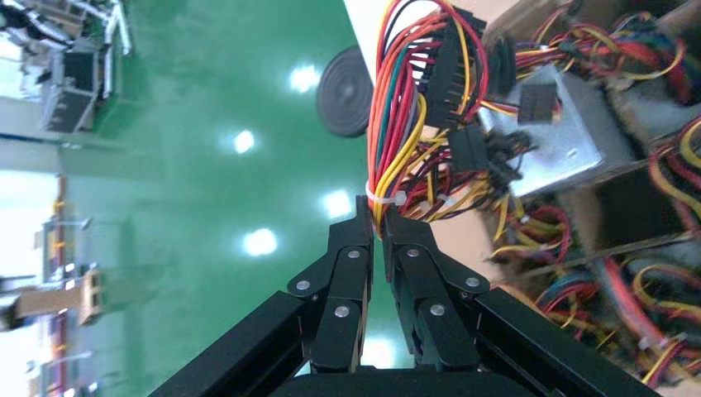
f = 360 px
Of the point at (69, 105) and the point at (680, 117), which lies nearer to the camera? the point at (680, 117)
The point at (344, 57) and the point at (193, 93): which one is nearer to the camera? the point at (344, 57)
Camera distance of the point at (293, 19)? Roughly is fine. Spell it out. eight feet
